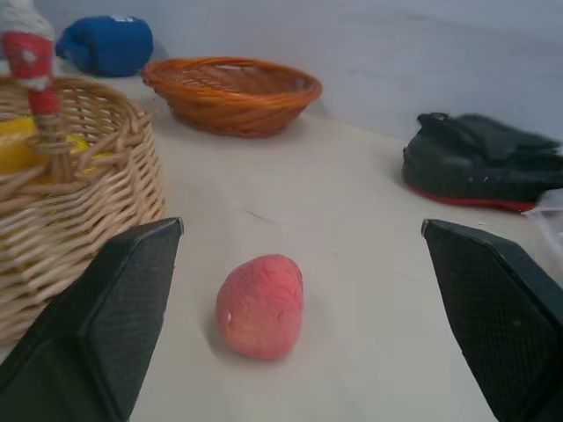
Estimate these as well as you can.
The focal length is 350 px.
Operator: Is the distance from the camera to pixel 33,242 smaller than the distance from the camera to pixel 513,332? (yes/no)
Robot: no
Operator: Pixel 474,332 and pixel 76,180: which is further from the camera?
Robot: pixel 76,180
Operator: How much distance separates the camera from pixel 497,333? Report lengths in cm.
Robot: 6.8 centimeters
